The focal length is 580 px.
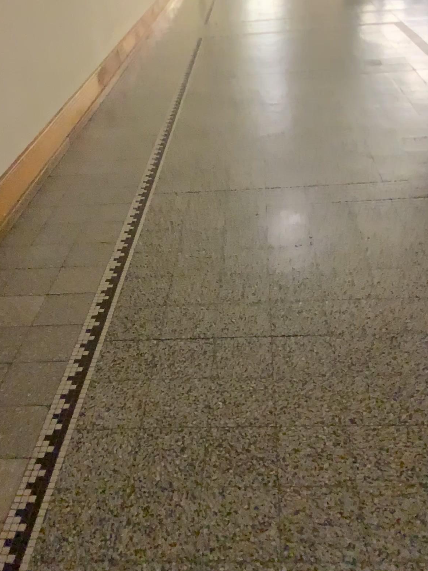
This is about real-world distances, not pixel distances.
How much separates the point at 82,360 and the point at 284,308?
0.74m

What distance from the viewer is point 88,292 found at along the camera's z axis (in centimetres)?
232

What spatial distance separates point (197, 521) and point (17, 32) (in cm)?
270

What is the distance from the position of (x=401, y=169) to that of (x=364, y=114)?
88cm

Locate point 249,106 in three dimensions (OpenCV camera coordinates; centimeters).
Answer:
(25, -127, 404)

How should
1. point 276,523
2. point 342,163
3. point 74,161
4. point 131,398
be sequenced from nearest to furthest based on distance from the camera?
point 276,523 → point 131,398 → point 342,163 → point 74,161

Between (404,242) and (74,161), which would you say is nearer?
(404,242)

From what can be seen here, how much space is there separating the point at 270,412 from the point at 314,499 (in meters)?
0.31

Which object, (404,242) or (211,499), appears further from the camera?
(404,242)

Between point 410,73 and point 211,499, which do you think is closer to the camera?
point 211,499

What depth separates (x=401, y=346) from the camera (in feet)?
6.23

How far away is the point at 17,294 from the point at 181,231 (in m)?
0.77

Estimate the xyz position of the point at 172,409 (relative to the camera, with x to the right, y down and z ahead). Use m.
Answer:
(-0.12, 0.37, 1.77)

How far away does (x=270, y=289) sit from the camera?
2230 millimetres

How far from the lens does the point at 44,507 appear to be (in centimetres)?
153

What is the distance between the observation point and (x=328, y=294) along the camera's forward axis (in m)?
2.16

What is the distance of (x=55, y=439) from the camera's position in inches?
67.4

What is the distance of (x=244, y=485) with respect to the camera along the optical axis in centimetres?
152

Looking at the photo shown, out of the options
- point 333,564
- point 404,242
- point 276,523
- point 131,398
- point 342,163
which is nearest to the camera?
point 333,564

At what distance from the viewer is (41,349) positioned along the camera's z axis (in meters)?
2.05

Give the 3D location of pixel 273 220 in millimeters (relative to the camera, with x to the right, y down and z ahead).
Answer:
(279, -301, 2675)

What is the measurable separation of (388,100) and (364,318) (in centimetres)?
241

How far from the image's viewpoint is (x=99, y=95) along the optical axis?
4.53m
